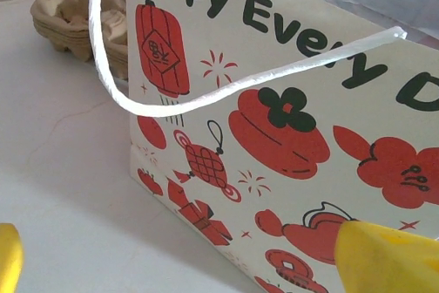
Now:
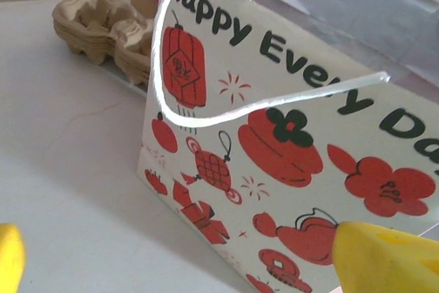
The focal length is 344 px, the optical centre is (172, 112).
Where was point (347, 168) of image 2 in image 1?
[360, 153]
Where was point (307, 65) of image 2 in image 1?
[300, 31]
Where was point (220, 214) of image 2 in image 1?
[220, 213]
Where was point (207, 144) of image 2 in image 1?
[197, 136]
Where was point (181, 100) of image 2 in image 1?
[163, 89]
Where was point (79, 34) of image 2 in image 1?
[59, 29]
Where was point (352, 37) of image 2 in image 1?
[354, 2]
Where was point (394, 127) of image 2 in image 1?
[415, 98]
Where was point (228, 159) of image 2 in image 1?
[221, 151]
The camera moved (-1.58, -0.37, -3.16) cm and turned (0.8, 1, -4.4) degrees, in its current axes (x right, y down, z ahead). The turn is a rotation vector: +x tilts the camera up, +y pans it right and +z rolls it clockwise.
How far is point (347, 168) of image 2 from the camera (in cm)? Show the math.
Match in image 1: (360, 153)
Lens distortion: small
With the camera's turn undone = (360, 153) rotated by (-0.8, -1, 4.4) degrees = (349, 171)
Shift in y = 171 - 168 = 3 px, too small to triangulate
Depth ≈ 18.8 cm
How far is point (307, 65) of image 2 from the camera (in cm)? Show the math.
Match in image 1: (300, 31)
Lens distortion: small
With the camera's turn undone = (300, 31) rotated by (-0.8, -1, 4.4) degrees = (298, 46)
Shift in y = 46 - 65 = -19 px
Pixels from centre = 46 - 112 = -66 px
Depth = (focal length * move down - pixels from centre * move ahead) / shift = (344 * (-0.37) - (-66) * (-3.16)) / (-19) = (-127.28 - 208.56) / (-19) = -335.84 / (-19) = 17.7 cm
